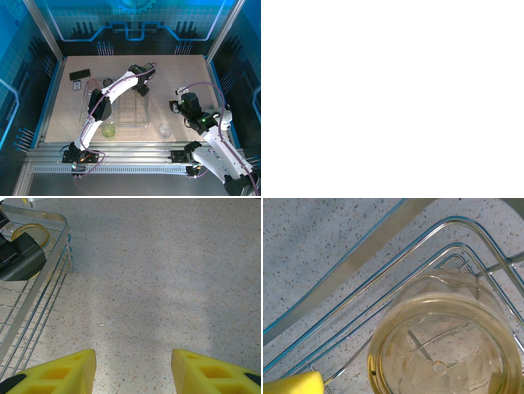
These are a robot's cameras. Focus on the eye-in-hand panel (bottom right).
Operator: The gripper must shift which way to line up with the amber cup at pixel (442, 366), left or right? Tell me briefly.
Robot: Horizontally, the amber cup at pixel (442, 366) is offset from the gripper to the right.
